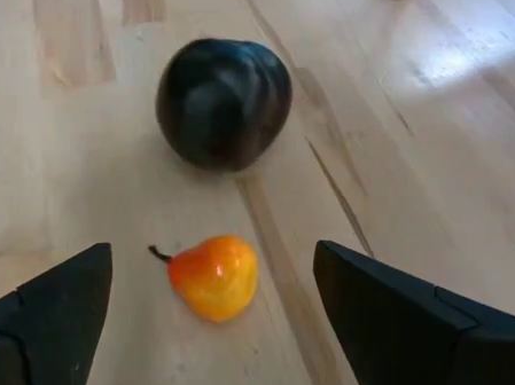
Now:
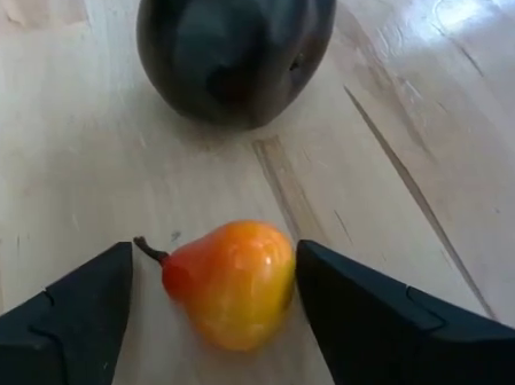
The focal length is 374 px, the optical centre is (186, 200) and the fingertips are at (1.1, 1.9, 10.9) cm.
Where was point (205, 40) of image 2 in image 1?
[202, 113]
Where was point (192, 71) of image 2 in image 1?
[192, 134]
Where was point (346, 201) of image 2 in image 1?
[302, 224]
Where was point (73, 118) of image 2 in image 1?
[104, 156]
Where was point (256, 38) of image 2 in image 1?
[234, 114]
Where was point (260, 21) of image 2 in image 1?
[237, 103]
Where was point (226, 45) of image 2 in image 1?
[215, 117]
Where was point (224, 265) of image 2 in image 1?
[208, 264]
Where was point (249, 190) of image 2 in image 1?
[231, 214]
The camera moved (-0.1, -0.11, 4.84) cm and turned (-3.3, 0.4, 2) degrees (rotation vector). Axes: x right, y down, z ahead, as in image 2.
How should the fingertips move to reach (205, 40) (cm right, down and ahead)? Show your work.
Match in image 1: (202, 113)
Lens distortion: small
Without the rotation = (202, 113) rotated by (3.3, -0.4, -2) degrees = (196, 90)
Shift in y = 90 - 40 = 50 px
Pixels from centre = 90 - 200 = -110 px
Depth = (focal length · move down - pixels from centre · move ahead) / shift = (374 · (-0.11) - (-110) · 4.84) / 50 = (-41.14 - (-532.4)) / 50 = 491.26 / 50 = 9.8 cm
Right of the camera = (x - centre x) · depth / focal length = (205 - 186) · 9.8 / 374 = 0.5 cm
Down from the camera = (y - centre y) · depth / focal length = (40 - 200) · 9.8 / 374 = -4.2 cm
Offset = (right, down, depth) - fingertips = (0.5, -4.2, 9.8) - (1.1, 1.9, 10.9) = (-0.6, -6.1, -1.1) cm
If I closed now, would that point be between the fingertips? no
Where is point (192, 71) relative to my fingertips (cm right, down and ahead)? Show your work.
Match in image 1: (192, 134)
Lens distortion: small
Without the rotation = (192, 134) rotated by (3.3, -0.4, -2) degrees = (187, 111)
Shift in y = 111 - 71 = 40 px
Pixels from centre = 111 - 200 = -89 px
Depth = (focal length · move down - pixels from centre · move ahead) / shift = (374 · (-0.11) - (-89) · 4.84) / 40 = (-41.14 - (-430.76)) / 40 = 389.62 / 40 = 9.7 cm
Right of the camera = (x - centre x) · depth / focal length = (192 - 186) · 9.7 / 374 = 0.2 cm
Down from the camera = (y - centre y) · depth / focal length = (71 - 200) · 9.7 / 374 = -3.3 cm
Offset = (right, down, depth) - fingertips = (0.2, -3.3, 9.7) - (1.1, 1.9, 10.9) = (-0.9, -5.2, -1.2) cm
If I closed now, would that point be between the fingertips? no
